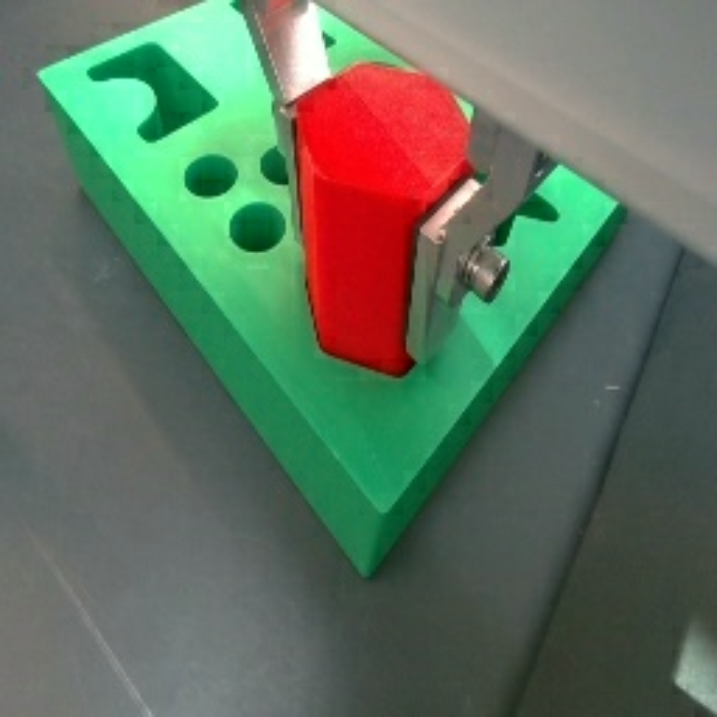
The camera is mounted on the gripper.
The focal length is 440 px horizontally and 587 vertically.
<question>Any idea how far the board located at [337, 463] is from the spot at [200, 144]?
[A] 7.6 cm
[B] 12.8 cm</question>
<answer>[B] 12.8 cm</answer>
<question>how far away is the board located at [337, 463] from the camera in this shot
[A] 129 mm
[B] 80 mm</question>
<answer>[A] 129 mm</answer>
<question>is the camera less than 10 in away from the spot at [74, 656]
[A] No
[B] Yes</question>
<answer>[B] Yes</answer>
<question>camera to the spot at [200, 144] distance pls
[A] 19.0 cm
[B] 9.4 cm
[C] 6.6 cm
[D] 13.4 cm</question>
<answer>[A] 19.0 cm</answer>
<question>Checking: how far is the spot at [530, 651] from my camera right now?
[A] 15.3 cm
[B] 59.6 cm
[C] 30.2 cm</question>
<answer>[A] 15.3 cm</answer>
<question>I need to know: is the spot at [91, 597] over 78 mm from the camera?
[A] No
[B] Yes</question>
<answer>[B] Yes</answer>
